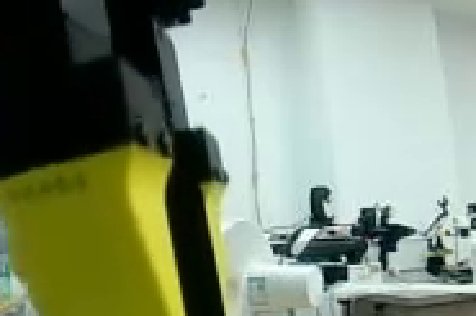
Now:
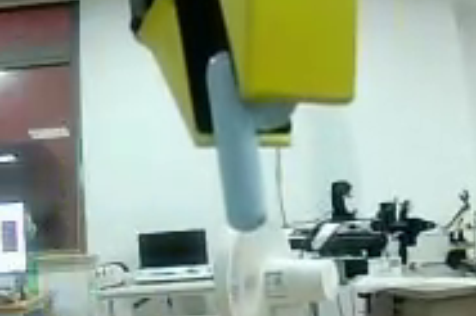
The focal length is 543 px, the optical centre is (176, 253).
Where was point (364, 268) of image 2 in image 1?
[343, 274]
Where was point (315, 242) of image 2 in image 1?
[294, 248]
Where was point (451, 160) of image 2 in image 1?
[429, 166]
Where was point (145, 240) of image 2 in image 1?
hidden
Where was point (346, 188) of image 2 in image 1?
[325, 193]
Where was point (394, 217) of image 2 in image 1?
[375, 222]
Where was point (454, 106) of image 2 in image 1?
[432, 113]
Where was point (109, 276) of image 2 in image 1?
hidden
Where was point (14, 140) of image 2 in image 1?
out of view
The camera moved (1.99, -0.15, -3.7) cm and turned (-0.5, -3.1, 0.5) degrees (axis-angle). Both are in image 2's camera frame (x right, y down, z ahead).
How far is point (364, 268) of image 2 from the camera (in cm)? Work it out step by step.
In image 1: (343, 274)
Lens distortion: too large to triangulate
Depth ~ 181.9 cm
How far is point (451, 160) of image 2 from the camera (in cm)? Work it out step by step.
In image 1: (429, 166)
Lens distortion: too large to triangulate
Depth ~ 274.5 cm
